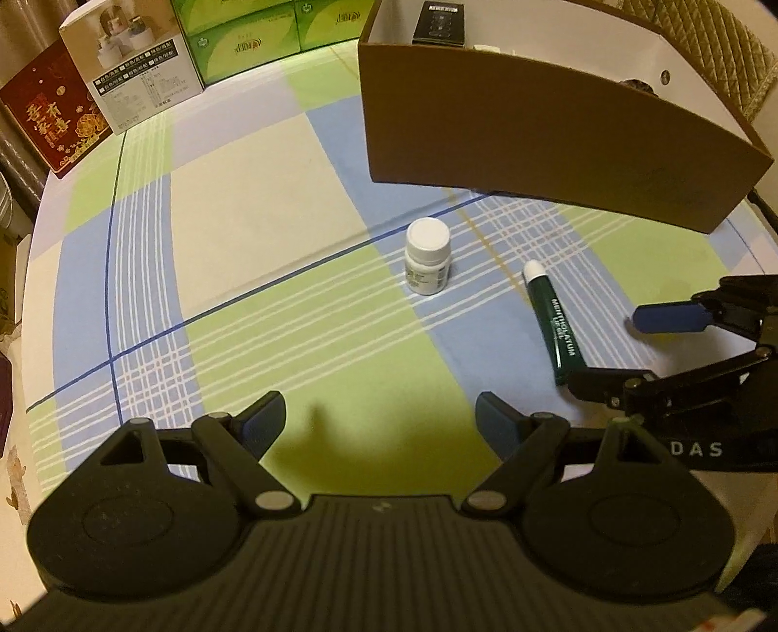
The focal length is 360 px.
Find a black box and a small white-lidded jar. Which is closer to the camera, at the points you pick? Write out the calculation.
Black box: pixel (441, 20), depth ~ 25.2 cm
Small white-lidded jar: pixel (428, 237), depth ~ 19.4 cm
Depths: 19.4 < 25.2
Closer to the camera: small white-lidded jar
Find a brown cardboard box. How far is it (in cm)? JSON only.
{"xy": [541, 119], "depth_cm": 18.9}
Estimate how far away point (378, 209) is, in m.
0.26
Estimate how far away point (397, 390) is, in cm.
20.2
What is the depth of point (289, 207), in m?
0.26
